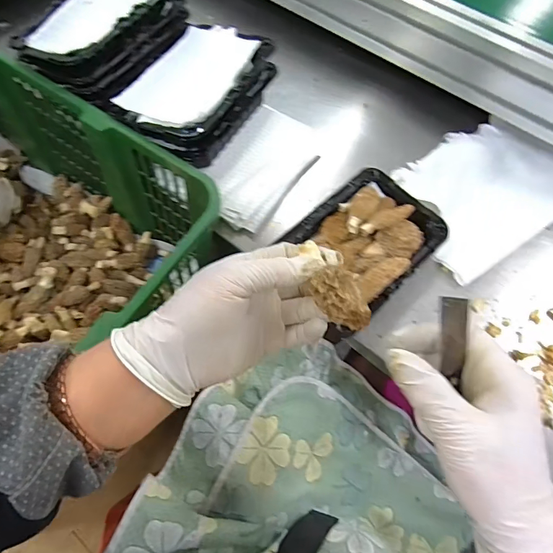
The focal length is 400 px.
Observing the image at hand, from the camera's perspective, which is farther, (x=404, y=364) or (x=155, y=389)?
(x=155, y=389)

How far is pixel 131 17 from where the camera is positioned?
0.45 metres

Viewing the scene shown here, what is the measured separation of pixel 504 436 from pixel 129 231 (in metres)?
0.54

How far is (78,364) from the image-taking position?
0.825 ft

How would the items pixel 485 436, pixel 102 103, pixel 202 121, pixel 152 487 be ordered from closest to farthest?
1. pixel 485 436
2. pixel 152 487
3. pixel 202 121
4. pixel 102 103

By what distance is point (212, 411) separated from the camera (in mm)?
428

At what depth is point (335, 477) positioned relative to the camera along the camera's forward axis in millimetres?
468

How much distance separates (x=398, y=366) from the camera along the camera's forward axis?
0.23 m

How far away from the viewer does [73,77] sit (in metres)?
0.44

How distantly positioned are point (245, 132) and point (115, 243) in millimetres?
258

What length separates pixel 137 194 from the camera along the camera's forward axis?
1.726ft

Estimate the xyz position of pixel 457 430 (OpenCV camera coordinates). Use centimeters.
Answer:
(9.5, 8.1, 21.3)

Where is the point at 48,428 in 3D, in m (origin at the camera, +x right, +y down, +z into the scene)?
(-0.123, 0.082, 0.218)

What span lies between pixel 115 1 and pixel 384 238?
17.43 inches

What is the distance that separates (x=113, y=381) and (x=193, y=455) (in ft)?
0.71

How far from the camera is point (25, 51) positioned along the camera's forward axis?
45.3 centimetres

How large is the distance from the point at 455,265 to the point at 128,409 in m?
0.38

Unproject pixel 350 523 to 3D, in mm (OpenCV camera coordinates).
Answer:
(75, 249, 408)

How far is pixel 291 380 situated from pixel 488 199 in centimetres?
33.1

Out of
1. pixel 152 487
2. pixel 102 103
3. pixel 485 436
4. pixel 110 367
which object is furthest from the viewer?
pixel 102 103

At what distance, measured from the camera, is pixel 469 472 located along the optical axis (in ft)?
0.70

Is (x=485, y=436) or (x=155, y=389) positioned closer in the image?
(x=485, y=436)
